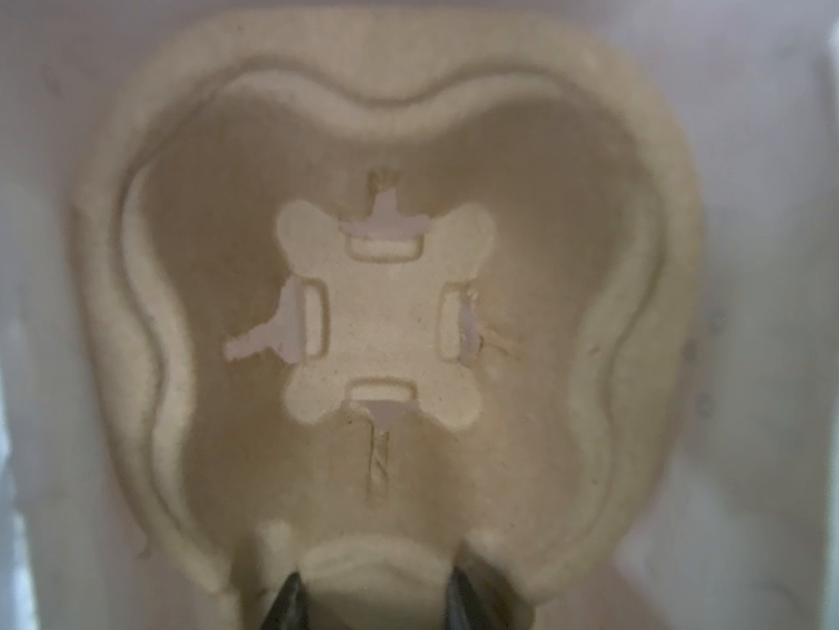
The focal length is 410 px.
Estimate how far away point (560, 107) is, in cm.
6.8
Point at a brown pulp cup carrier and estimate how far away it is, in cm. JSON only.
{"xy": [418, 359], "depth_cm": 10.8}
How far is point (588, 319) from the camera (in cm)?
7.7
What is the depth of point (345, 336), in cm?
10.8
